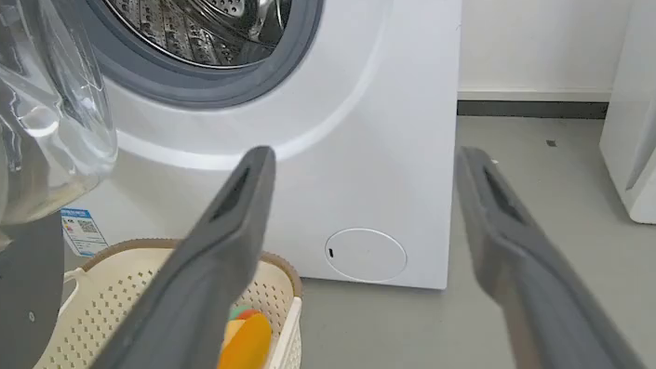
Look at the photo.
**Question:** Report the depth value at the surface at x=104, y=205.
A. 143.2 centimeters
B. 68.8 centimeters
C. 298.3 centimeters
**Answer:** B. 68.8 centimeters

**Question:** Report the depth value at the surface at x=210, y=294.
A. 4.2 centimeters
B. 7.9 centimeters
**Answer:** B. 7.9 centimeters

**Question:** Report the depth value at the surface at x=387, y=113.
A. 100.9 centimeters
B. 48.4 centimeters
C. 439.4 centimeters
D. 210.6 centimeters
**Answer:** B. 48.4 centimeters

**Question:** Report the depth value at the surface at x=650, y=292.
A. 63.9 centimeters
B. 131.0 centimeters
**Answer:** A. 63.9 centimeters

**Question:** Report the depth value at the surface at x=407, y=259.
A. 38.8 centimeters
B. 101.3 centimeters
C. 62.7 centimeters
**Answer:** C. 62.7 centimeters

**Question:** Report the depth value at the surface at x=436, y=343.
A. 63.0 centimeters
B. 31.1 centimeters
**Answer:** A. 63.0 centimeters

